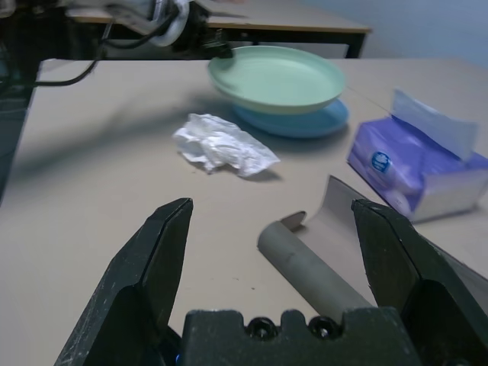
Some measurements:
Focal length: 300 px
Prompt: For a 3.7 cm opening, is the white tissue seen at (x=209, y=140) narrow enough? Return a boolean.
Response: false

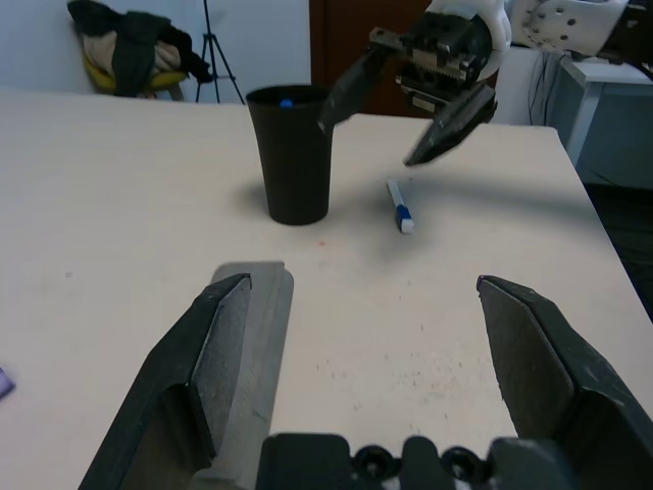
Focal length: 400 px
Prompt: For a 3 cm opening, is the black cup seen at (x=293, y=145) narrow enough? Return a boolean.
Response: false

